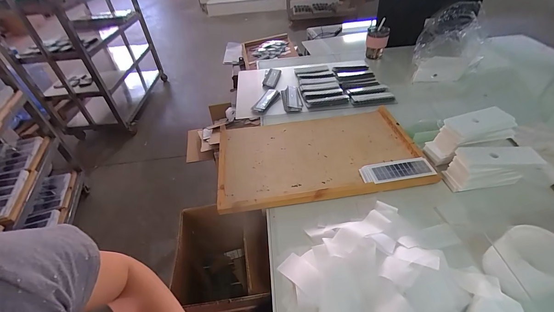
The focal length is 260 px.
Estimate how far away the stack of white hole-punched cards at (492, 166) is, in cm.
56.6
